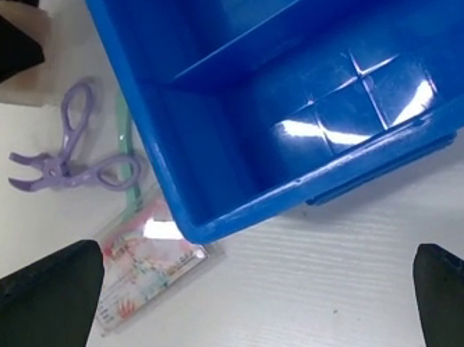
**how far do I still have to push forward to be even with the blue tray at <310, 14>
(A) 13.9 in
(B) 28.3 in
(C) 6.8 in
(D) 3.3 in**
C

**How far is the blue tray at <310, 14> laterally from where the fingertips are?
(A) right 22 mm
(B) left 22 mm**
A

